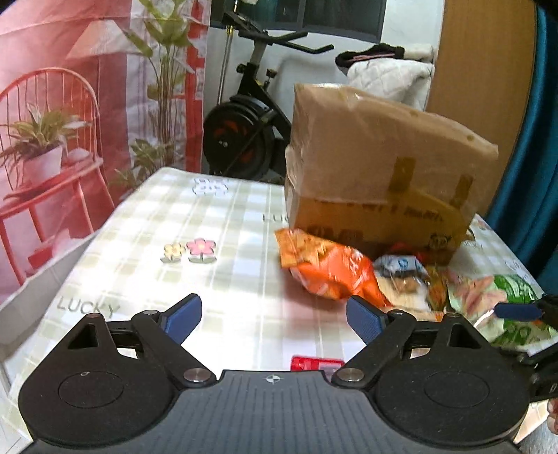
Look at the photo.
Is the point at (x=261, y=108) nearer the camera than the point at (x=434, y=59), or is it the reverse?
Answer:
point at (x=434, y=59)
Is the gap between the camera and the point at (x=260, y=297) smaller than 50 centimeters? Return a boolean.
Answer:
True
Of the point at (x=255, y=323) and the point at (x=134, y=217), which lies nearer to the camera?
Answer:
point at (x=255, y=323)
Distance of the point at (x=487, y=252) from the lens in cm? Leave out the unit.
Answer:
44
